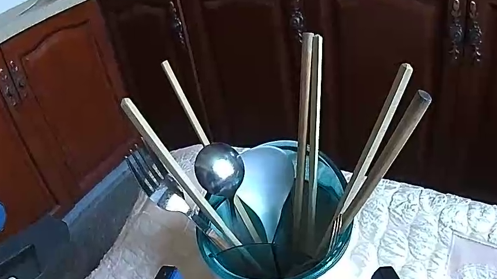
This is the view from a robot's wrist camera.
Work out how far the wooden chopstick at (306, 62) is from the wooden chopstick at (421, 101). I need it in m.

Best guess: 0.119 m.

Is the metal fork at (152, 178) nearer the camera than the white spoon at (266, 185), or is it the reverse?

The metal fork is closer.

